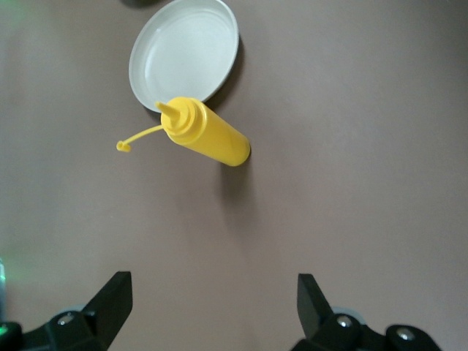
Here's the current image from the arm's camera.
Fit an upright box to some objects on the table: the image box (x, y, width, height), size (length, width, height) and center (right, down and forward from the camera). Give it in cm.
- yellow squeeze bottle: [117, 97, 134, 69], [11.2, 4.2, 15.2], [-5.1, -3.0, 33.7] cm

